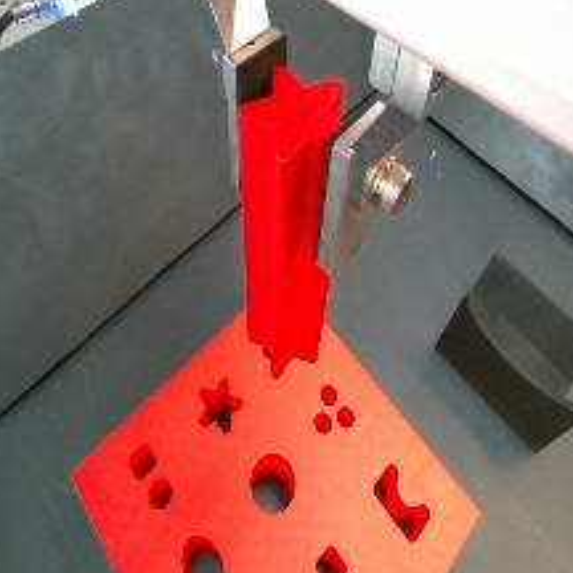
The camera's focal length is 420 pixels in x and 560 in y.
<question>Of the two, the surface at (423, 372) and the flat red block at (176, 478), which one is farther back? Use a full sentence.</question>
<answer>Of the surface at (423, 372) and the flat red block at (176, 478), the one sitting further away is the surface at (423, 372).</answer>
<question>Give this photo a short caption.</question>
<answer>Gripper holding a red star-shaped peg above a board with holes</answer>
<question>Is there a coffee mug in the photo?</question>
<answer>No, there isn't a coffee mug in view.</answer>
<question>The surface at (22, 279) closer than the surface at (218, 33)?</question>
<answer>No.</answer>
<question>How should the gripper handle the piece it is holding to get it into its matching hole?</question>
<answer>Keep it upright, turn it until its points line up with the star-shaped hole, then lower it gently.</answer>
